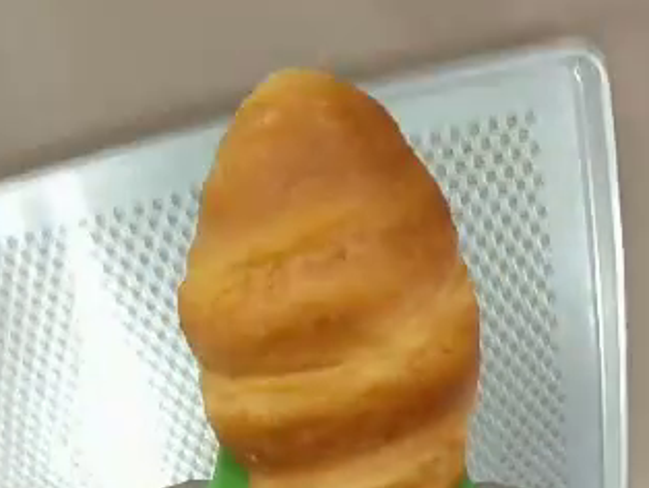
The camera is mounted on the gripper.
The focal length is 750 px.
<question>Pixel (575, 185) is how far from the camera?
A. 7.5 cm
B. 15.2 cm
C. 30.8 cm
D. 62.3 cm</question>
<answer>C</answer>
<question>I want to know how far pixel (220, 367) is from the camera.
A. 5.7 cm
B. 11.1 cm</question>
<answer>B</answer>
<question>How far is pixel (472, 358) away from pixel (581, 412)?
A. 42.2 cm
B. 64.9 cm
C. 27.4 cm</question>
<answer>C</answer>
<question>Camera distance of pixel (472, 358)?
A. 1.2 cm
B. 5.4 cm
C. 2.6 cm
D. 11.4 cm</question>
<answer>D</answer>
<question>Compute the depth of pixel (193, 191) in camera coordinates.
A. 16.0 cm
B. 29.5 cm</question>
<answer>B</answer>
